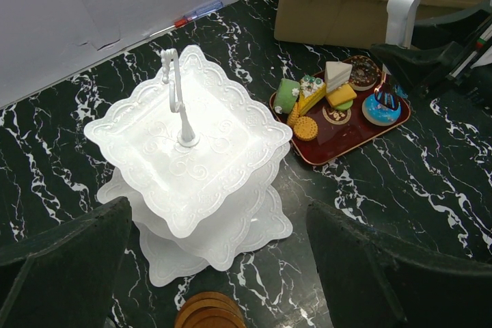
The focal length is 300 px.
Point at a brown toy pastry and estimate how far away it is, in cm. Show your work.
Location: (305, 126)
Opposite edges: (300, 140), (311, 118)
Apparent size = √((311 − 300)² + (140 − 118)²) = 25 px
Real size ≈ 4.8 cm
Depth = focal length × real size ÷ apparent size = 300 × 4.8 ÷ 25 = 57.6 cm
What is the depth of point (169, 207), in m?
0.259
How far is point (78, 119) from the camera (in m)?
0.582
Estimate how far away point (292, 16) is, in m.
0.556
